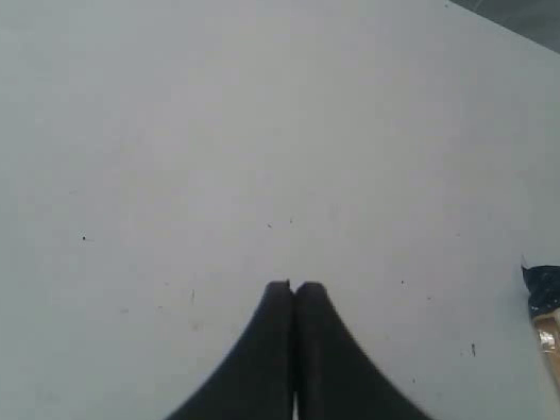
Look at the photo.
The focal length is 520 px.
depth from camera for the point at [130, 324]
Tell me briefly. -> Maybe 0.252 m.
Let me know the depth of the point at [129, 328]. Tell me briefly. -> Looks like 0.250 m.
What is the depth value of the point at [437, 60]? Tell me briefly. -> Roughly 0.520 m from the viewpoint.
Is it more than 0.2 m from the camera to the point at [458, 382]? -> yes
